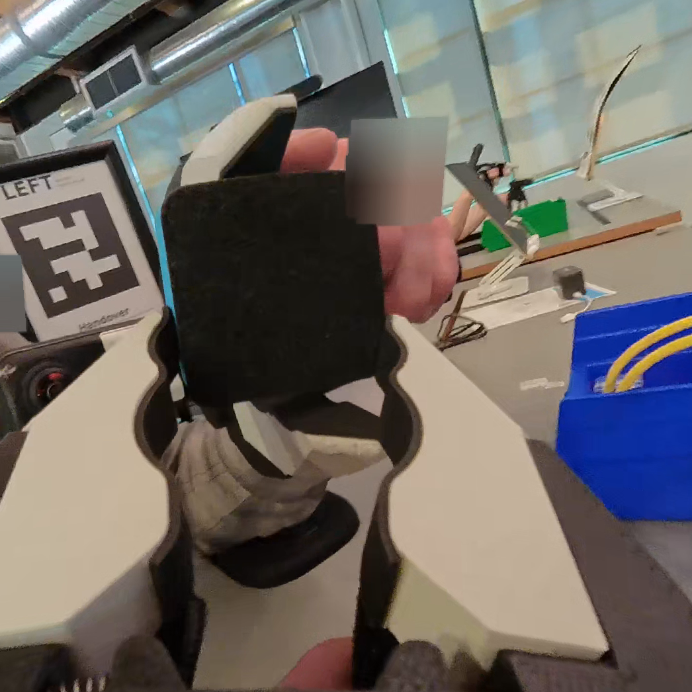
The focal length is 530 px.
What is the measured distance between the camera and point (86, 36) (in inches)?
139.27

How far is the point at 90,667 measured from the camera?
60 millimetres

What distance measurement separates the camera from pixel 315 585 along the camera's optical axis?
1.343 feet

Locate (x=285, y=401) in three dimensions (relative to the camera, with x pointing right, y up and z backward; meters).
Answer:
(-0.020, -0.017, -0.156)

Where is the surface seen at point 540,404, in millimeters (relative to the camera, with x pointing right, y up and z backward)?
(222, -75, -682)

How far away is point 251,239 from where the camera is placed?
0.117 meters

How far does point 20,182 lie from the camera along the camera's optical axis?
0.703m

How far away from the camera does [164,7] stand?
4443mm

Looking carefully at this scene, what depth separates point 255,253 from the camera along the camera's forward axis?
0.387 ft

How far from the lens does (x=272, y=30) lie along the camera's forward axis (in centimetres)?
495.6

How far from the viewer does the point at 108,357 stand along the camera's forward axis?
10.5 centimetres
